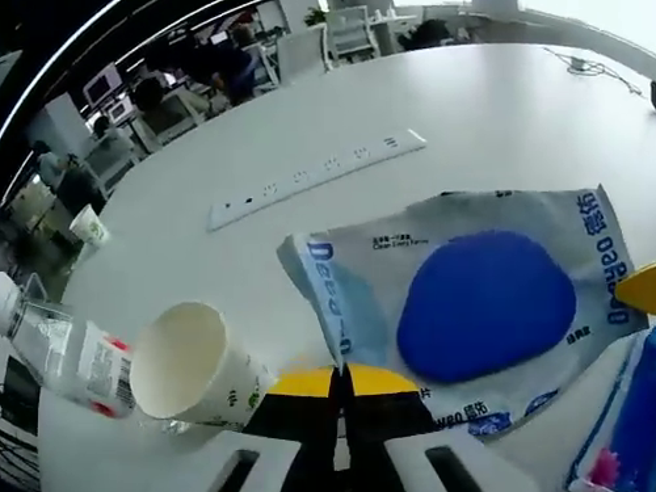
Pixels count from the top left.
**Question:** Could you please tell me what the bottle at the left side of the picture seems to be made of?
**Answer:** Clear plastic

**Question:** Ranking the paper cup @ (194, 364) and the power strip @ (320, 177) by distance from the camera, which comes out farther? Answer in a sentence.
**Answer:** The power strip is farther.

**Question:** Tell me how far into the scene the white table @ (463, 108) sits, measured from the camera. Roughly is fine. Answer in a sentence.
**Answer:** It's roughly 0.37 m from the lens.

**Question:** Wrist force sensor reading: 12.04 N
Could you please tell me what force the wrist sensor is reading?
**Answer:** The wrist force sensor is reading 12.04 N.

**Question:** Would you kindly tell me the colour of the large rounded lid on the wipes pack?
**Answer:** Blue

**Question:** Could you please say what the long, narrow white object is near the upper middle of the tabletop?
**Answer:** It is a power strip set into the tabletop.

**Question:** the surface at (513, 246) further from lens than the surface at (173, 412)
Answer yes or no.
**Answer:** yes

